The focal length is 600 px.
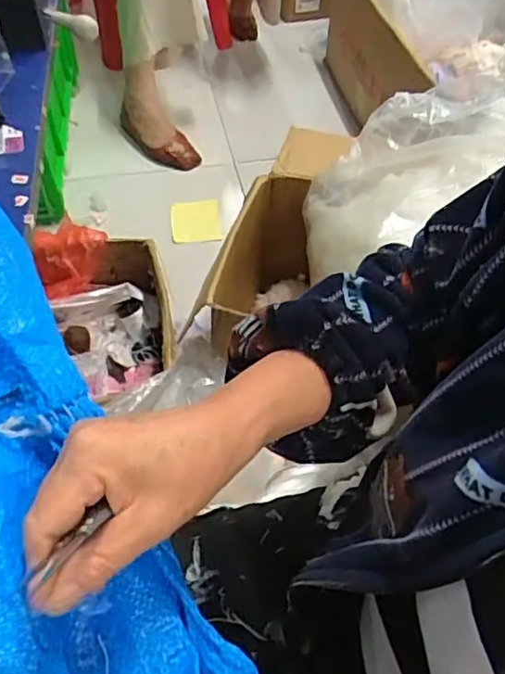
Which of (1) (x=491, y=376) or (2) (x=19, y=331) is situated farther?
(2) (x=19, y=331)

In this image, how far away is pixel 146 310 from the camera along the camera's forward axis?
899 mm

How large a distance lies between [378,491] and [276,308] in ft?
0.41

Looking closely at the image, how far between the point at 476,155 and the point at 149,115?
3.122 ft

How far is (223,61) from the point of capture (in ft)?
5.22

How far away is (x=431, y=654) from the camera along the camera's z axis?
294mm

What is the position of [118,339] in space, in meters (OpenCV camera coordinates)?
(-0.194, 0.003, 0.886)

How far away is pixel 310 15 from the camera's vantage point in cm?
173.1

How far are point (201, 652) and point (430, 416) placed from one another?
168 mm

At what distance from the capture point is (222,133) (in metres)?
1.43

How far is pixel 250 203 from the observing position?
0.91 m

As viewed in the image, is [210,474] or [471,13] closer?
[210,474]

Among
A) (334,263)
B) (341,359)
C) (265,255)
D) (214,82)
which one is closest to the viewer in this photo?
(341,359)

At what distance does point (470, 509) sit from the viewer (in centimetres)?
26.7

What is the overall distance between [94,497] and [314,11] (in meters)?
1.80

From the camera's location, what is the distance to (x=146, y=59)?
1.28 meters

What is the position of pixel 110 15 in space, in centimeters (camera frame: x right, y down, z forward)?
(-33.1, -75.2, 139.9)

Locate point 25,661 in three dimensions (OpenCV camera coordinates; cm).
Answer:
(-10.1, 14.4, 28.0)

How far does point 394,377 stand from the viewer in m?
0.36

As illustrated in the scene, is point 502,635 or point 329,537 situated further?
point 329,537

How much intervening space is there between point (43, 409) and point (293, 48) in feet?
5.03

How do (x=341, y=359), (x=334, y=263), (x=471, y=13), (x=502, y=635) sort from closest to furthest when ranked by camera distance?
(x=502, y=635) → (x=341, y=359) → (x=334, y=263) → (x=471, y=13)
